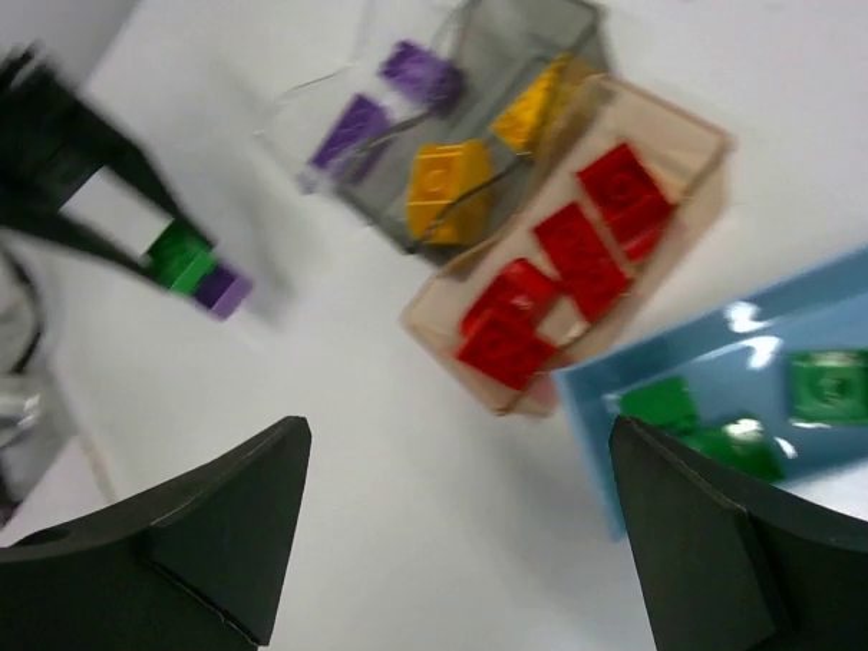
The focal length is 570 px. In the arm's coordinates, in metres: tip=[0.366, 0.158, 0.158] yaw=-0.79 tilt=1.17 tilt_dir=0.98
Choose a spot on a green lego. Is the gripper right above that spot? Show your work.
Green lego: at (834, 383)
Where the gripper would land: (597, 468)
Gap right in the image ≈ 0.109 m
Gap up in the image ≈ 0.031 m
Image right, in the arm's axes = (cos(yaw), sin(yaw)) = (cos(-0.79), sin(-0.79)) = (0.704, -0.710)
Image up, in the arm's axes = (-sin(yaw), cos(yaw)) = (0.710, 0.704)
Move = gap right * image right + gap up * image up = 0.109 * (0.704, -0.710) + 0.031 * (0.710, 0.704) = (0.099, -0.056) m
Goal = tip + move = (0.366, 0.158) + (0.099, -0.056) = (0.465, 0.102) m
Distance to move = sqrt(0.099^2 + (-0.056)^2) = 0.114 m
Lined up (within 0.02 m)? 0.114 >= 0.02, so no
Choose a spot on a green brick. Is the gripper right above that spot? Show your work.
Green brick: at (664, 405)
Where the gripper would land: (597, 468)
Gap right in the image ≈ 0.039 m
Gap up in the image ≈ 0.026 m
Image right, in the arm's axes = (cos(yaw), sin(yaw)) = (cos(-0.79), sin(-0.79)) = (0.704, -0.710)
Image up, in the arm's axes = (-sin(yaw), cos(yaw)) = (0.710, 0.704)
Move = gap right * image right + gap up * image up = 0.039 * (0.704, -0.710) + 0.026 * (0.710, 0.704) = (0.046, -0.009) m
Goal = tip + move = (0.366, 0.158) + (0.046, -0.009) = (0.412, 0.149) m
Distance to move = sqrt(0.046^2 + (-0.009)^2) = 0.047 m
Lined up (within 0.02 m)? 0.047 >= 0.02, so no
